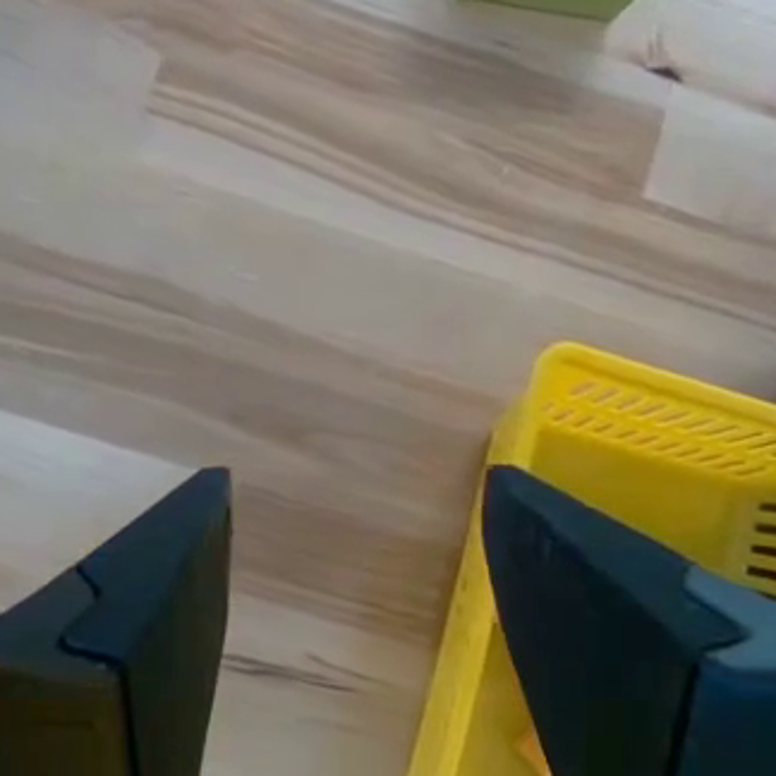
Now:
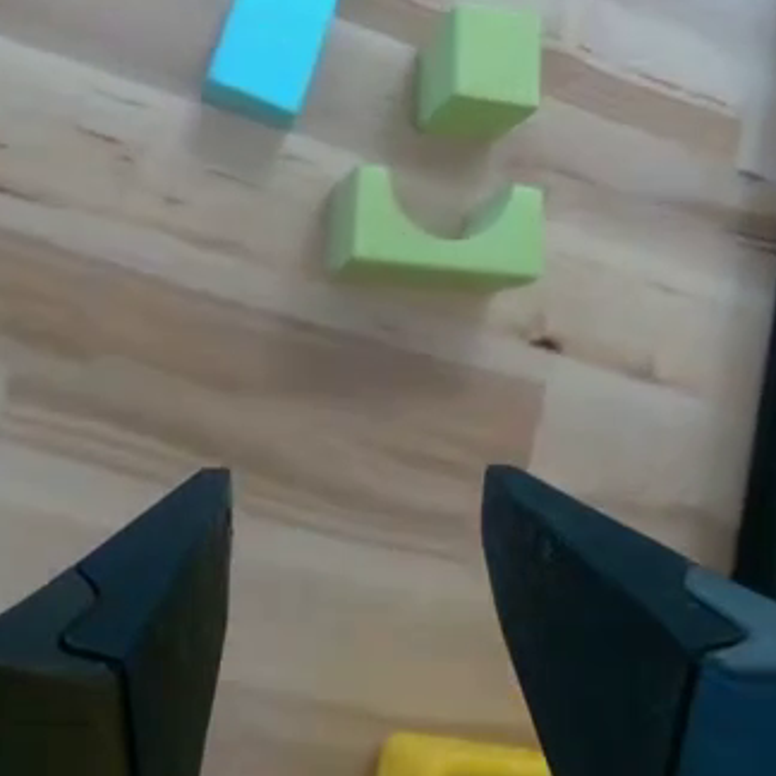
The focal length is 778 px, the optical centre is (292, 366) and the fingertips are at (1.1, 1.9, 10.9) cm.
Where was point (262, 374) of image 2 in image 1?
[387, 77]
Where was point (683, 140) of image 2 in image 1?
out of view
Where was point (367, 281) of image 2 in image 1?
out of view
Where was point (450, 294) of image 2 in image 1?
[567, 19]
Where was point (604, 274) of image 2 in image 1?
[727, 10]
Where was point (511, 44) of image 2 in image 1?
out of view
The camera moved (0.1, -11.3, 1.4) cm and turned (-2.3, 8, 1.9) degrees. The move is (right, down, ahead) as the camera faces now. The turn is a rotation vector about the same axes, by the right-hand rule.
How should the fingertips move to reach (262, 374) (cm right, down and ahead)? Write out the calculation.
Match in image 1: (387, 77)
Lens distortion: small
Corrected for the turn = (387, 77) rotated by (2.3, -8, -1.9) degrees = (268, 42)
Parallax in y = 42 - 374 = -332 px
Pixels from centre = 42 - 366 = -324 px
Depth = (focal length * move down - pixels from centre * move ahead) / parallax = (778 * (-11.3) - (-324) * 1.4) / (-332) = (-8791.4 - (-453.6)) / (-332) = -8337.8 / (-332) = 25.1 cm
Right of the camera = (x - centre x) * depth / focal length = (262 - 292) * 25.1 / 778 = -1.0 cm
Down from the camera = (y - centre y) * depth / focal length = (374 - 366) * 25.1 / 778 = 0.3 cm
From the fingertips = (right, down, depth) - fingertips = (-1.0, 0.3, 25.1) - (1.1, 1.9, 10.9) = (-2.1, -1.6, 14.2) cm
Between the fingers? no
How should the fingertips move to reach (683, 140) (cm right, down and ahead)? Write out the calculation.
Match in image 1: out of view, so can't triangulate
Estimated depth: about 29.2 cm
Right of the camera: about 14.8 cm
Down from the camera: about -8.6 cm
From the fingertips = (right, down, depth) - fingertips = (14.8, -8.6, 29.2) - (1.1, 1.9, 10.9) = (13.7, -10.5, 18.3) cm
Between the fingers? no
